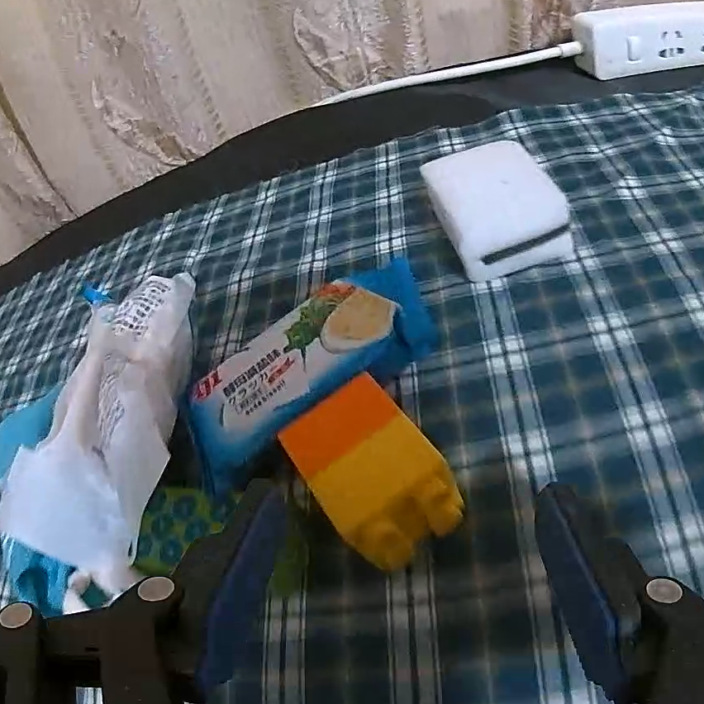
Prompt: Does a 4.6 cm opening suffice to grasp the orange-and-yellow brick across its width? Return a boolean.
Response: True

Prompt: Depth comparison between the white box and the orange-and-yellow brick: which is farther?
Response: The white box.

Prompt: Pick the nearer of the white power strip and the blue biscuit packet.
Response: The blue biscuit packet.

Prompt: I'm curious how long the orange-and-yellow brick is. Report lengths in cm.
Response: 4.9 cm.

